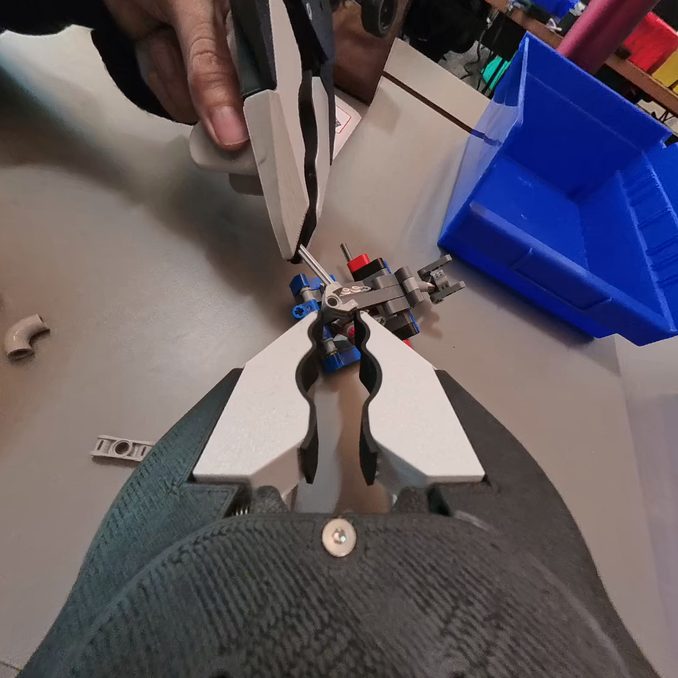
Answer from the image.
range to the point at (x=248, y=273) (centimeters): 18.5
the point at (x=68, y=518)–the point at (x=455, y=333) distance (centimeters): 23.7
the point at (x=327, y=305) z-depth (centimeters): 13.7
